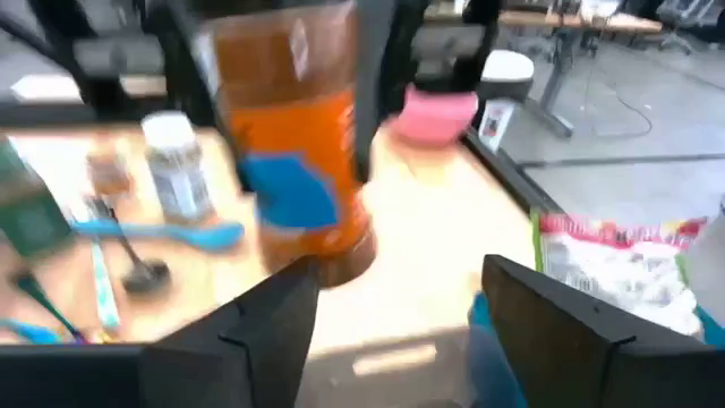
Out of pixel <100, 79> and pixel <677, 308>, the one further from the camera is pixel <677, 308>.
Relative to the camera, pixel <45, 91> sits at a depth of 577 mm.
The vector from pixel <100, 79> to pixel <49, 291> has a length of 264 mm.
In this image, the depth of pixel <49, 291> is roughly 318 mm.
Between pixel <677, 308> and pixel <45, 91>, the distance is 834 mm.
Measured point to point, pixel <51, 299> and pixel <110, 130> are 313 mm apart.
